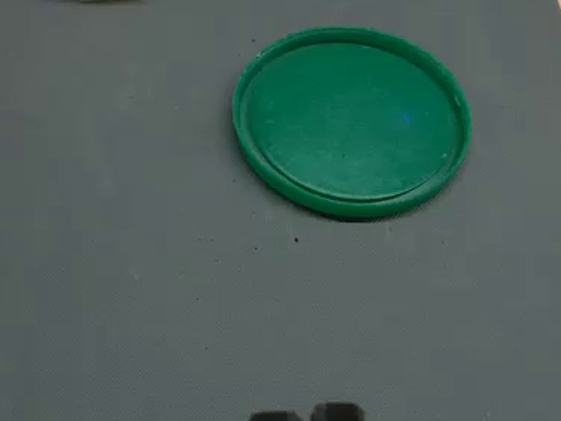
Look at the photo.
depth at the spot at 390,412: 27 cm.
the spot at 539,78 distance to camera: 35 cm.
the spot at 42,315 range from camera: 28 cm.
range the spot at 42,315 to the spot at 390,412: 11 cm.
distance camera to the spot at 315,233: 30 cm.
measured depth of the spot at 230,78: 34 cm.
